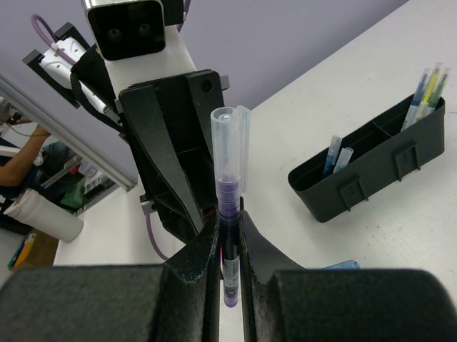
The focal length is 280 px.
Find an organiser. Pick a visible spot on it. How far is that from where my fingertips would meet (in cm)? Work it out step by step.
Where the fingertips would meet: pixel (231, 209), depth ≈ 14.9 cm
Organiser: pixel (371, 172), depth ≈ 41.6 cm
Ahead = object depth − fingertip depth = 41.6 − 14.9 = 26.7 cm
Right of the fingertips ≈ 20.6 cm
Down from the fingertips ≈ -2.3 cm
Straight-line distance = √(ahead² + right² + down²) = √(26.7² + 20.6² + (-2.3)²) = 33.8 cm
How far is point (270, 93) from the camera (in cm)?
82.7
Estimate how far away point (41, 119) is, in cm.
67.9
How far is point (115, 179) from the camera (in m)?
0.833
